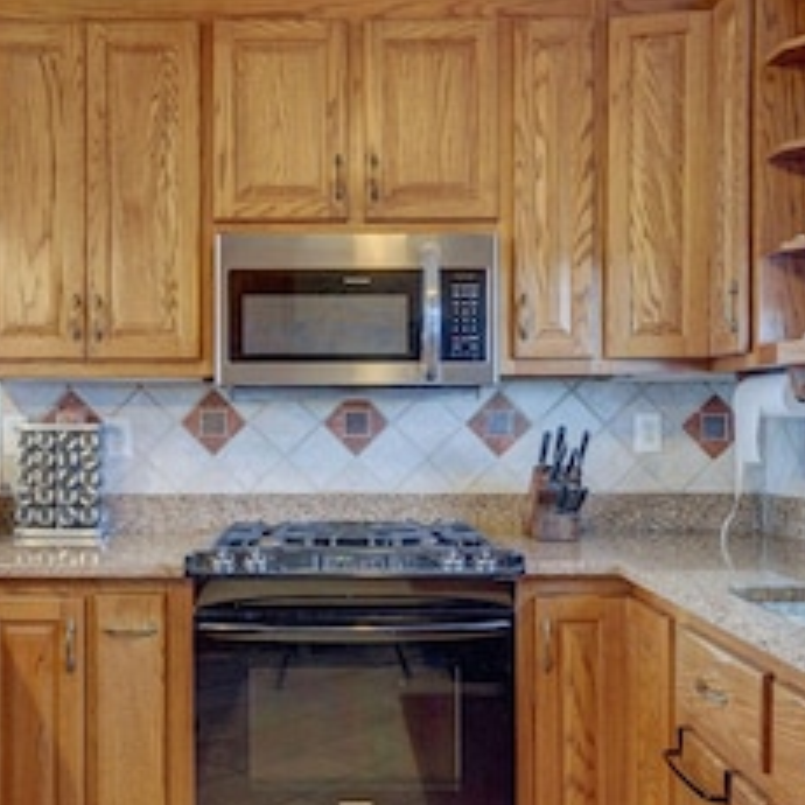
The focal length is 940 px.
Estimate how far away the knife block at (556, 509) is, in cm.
259.0
